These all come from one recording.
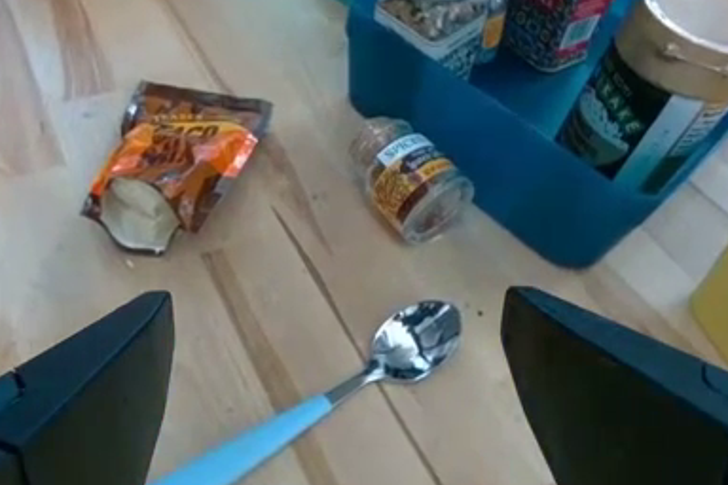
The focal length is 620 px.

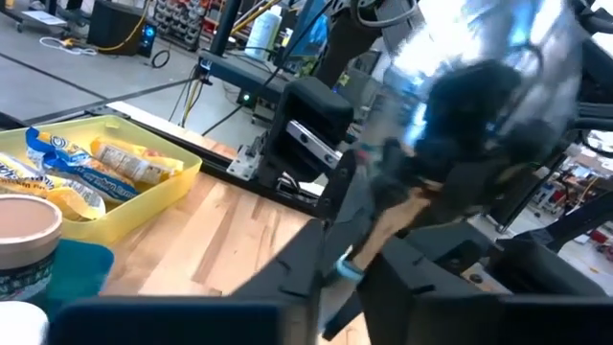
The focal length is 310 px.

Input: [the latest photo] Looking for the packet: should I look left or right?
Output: Left.
